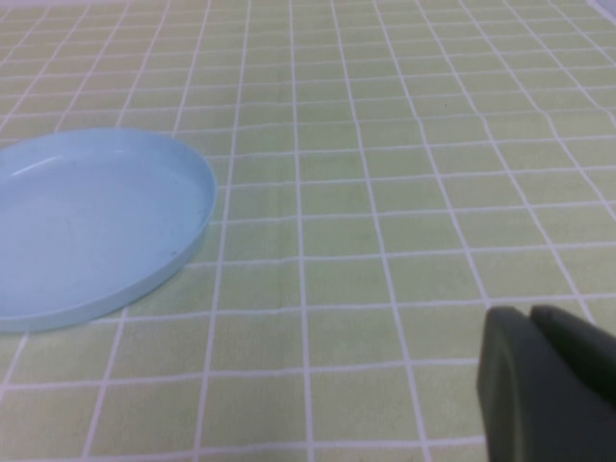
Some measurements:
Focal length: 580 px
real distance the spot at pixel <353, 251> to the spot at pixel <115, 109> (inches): 11.4
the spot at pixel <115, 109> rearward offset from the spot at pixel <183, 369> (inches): 8.9
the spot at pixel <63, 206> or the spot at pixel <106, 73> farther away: spot at pixel <106, 73>
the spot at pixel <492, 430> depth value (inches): 4.4
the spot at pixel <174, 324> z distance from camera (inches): 13.0
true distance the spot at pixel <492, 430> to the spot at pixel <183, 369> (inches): 8.7
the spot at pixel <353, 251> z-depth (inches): 14.7
